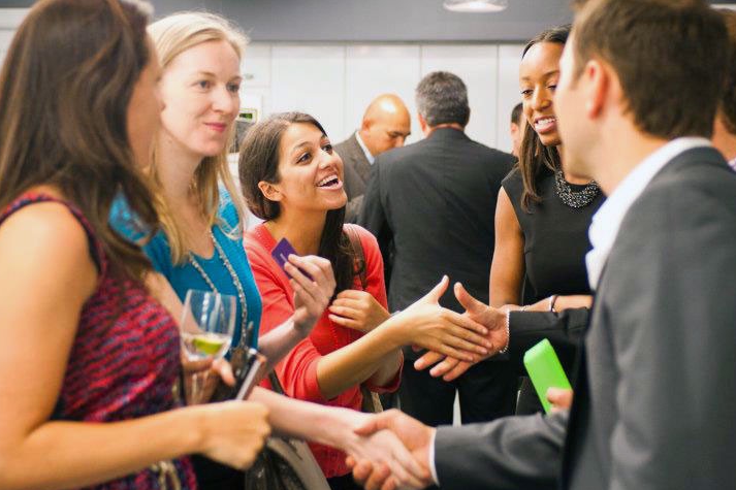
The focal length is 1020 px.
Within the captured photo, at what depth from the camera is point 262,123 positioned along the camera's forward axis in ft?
8.86

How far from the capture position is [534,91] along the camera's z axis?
2613mm

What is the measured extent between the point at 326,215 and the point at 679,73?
4.89 ft

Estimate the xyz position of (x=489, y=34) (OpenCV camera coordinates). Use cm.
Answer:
(79, -136, 660)

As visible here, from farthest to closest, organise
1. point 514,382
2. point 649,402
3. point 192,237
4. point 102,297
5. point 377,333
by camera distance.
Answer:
point 514,382 > point 377,333 > point 192,237 > point 102,297 > point 649,402

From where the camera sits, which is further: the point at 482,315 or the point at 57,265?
the point at 482,315

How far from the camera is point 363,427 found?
187 centimetres

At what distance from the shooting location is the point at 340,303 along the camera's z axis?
242cm

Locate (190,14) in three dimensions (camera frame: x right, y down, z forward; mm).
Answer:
(-337, -437, 1947)

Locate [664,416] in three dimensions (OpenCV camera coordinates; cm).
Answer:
(31, 18, 107)

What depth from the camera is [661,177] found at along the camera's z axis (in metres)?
1.19

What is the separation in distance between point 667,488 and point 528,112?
67.5 inches

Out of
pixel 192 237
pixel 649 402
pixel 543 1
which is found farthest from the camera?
pixel 543 1

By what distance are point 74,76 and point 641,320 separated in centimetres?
78

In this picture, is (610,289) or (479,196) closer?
(610,289)

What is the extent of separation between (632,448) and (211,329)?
633 mm

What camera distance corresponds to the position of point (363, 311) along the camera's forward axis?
7.87 feet

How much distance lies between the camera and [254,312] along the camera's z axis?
198 cm

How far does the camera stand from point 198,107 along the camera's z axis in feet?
6.16

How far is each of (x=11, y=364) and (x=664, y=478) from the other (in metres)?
0.76

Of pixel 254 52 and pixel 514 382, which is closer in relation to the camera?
pixel 514 382

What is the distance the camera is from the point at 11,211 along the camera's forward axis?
128 centimetres

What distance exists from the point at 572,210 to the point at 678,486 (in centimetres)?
158
